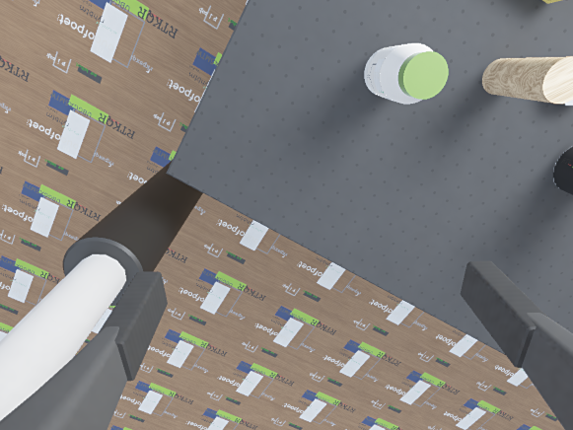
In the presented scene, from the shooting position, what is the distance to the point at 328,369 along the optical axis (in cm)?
151.1

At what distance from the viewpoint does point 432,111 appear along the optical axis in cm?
35.5

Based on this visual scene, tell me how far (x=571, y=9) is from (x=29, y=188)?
1416 millimetres

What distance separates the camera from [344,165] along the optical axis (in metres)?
0.375

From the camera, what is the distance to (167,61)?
3.466 ft

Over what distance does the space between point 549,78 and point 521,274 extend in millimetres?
252

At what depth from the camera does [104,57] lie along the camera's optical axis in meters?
1.052

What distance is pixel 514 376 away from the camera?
60.17 inches

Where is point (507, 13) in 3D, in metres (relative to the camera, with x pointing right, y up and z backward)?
(0.194, 0.177, -0.323)

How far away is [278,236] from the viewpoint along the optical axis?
1.271 meters

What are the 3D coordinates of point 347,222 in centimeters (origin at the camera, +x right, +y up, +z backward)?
(6.8, -0.8, -40.0)

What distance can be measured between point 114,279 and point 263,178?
0.190 metres

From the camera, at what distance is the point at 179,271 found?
4.348ft

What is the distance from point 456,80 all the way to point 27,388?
42.8 cm
